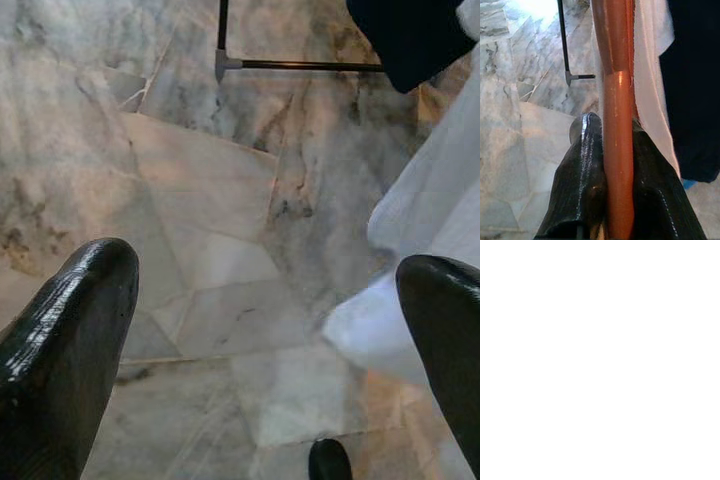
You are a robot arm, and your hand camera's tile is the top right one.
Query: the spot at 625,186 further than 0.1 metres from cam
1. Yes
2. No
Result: 2
